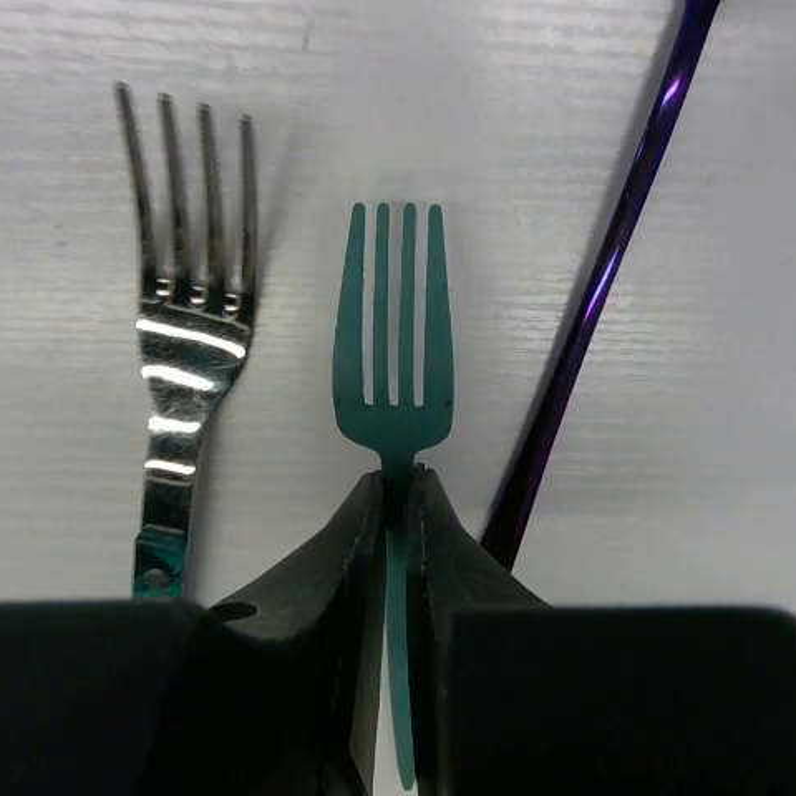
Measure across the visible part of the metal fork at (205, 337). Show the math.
Physical size: about 2.3 cm
Endpoints: (140, 340), (251, 336)
Size in pixels = sqrt((251 - 140)^2 + (340 - 336)^2) = 111 px
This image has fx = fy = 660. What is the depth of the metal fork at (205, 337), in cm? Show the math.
Depth = focal length * physical size / size in pixels = 660 * 2.3 / 111 = 13.7 cm
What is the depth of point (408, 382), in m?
0.136
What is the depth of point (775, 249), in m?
0.137
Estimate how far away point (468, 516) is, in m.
0.164
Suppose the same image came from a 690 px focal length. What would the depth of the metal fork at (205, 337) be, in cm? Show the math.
Depth = focal length * physical size / size in pixels = 690 * 2.3 / 111 = 14.3 cm
